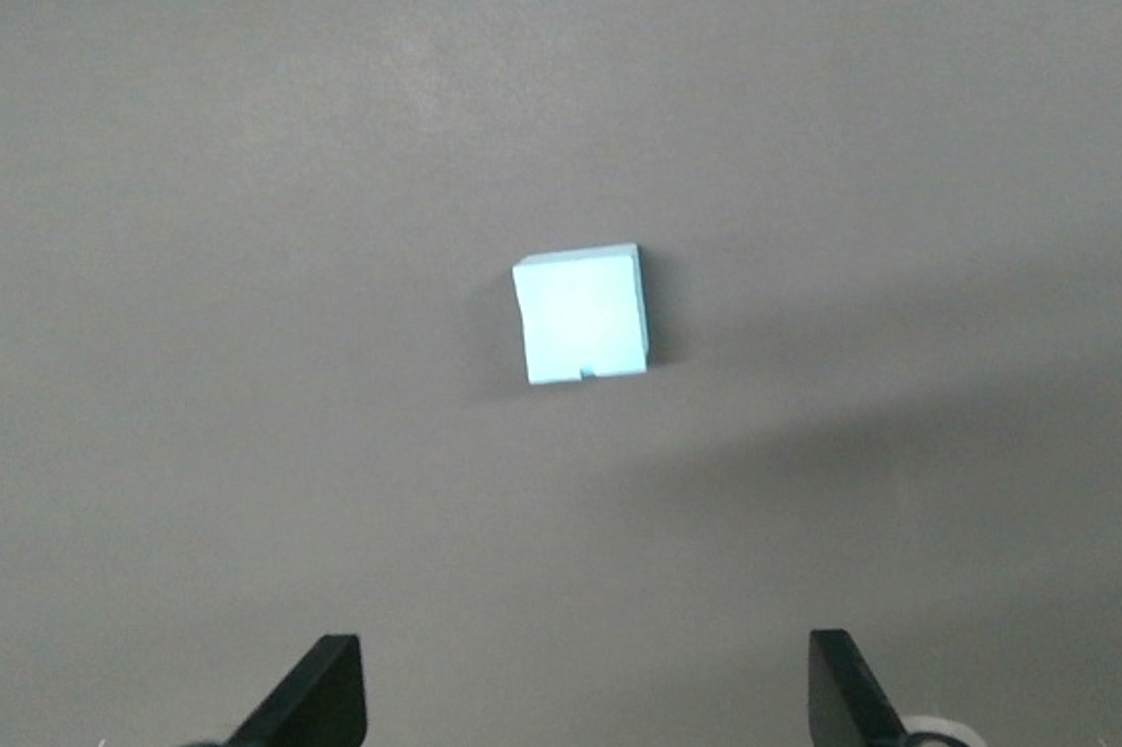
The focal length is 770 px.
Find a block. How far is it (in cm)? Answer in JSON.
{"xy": [580, 296], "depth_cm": 37.1}
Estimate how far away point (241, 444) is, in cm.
45.8
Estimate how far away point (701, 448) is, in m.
0.451
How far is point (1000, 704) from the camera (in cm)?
48.9
